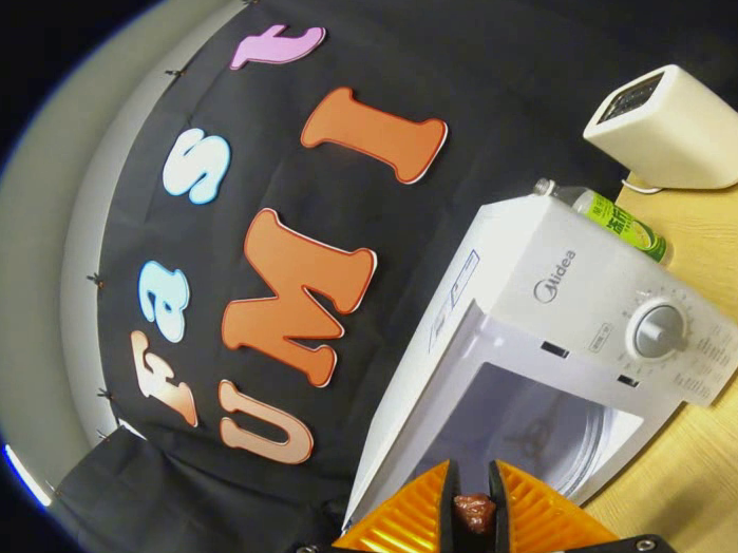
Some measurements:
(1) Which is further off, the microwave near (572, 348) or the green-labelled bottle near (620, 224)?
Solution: The green-labelled bottle
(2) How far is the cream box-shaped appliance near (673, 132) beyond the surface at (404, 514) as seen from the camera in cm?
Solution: Approx. 14.2 cm
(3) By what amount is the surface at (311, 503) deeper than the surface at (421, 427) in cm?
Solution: Approx. 70.4 cm
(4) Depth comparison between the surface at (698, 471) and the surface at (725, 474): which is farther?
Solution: The surface at (698, 471)
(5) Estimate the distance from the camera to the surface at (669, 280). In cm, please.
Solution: Approx. 14.7 cm
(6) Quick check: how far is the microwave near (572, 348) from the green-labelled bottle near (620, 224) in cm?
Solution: Approx. 26.7 cm
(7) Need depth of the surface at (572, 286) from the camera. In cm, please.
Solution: Approx. 16.5 cm
